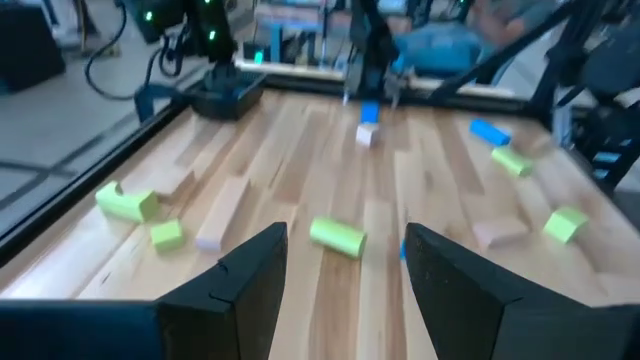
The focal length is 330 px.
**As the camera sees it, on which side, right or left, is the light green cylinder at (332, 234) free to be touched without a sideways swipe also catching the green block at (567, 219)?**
Left

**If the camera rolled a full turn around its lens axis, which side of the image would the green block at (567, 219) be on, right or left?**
Right

